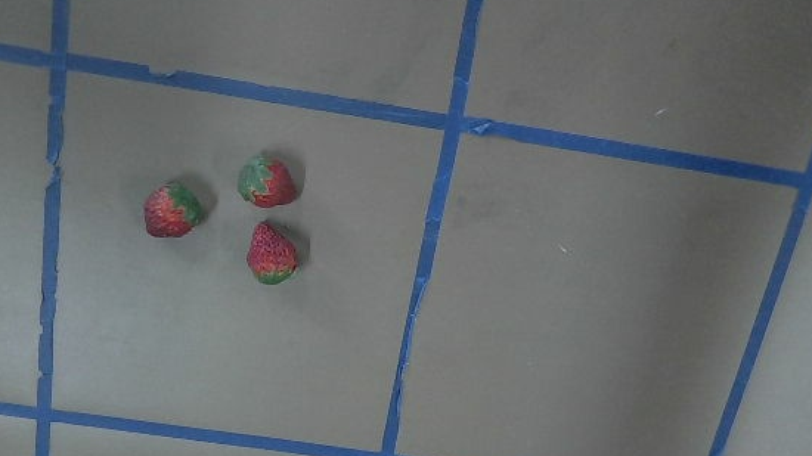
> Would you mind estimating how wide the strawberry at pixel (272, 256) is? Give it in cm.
roughly 3.2 cm
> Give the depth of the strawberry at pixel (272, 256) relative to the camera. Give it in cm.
roughly 42.2 cm
